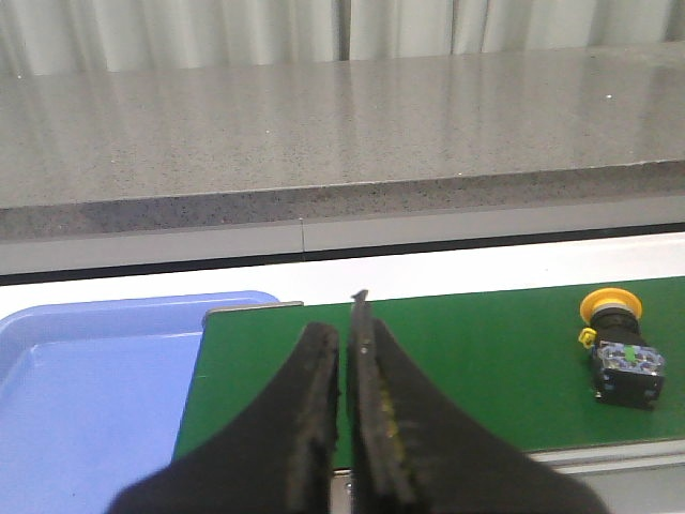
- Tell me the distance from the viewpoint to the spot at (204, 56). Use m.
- 1.092 m.
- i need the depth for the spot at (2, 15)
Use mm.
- 1008 mm.
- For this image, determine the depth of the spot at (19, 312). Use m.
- 0.484 m.
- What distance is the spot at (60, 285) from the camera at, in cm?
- 57.6 cm.
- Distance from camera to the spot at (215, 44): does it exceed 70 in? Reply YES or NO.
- NO.
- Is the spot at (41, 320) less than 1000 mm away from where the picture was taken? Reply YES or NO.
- YES.
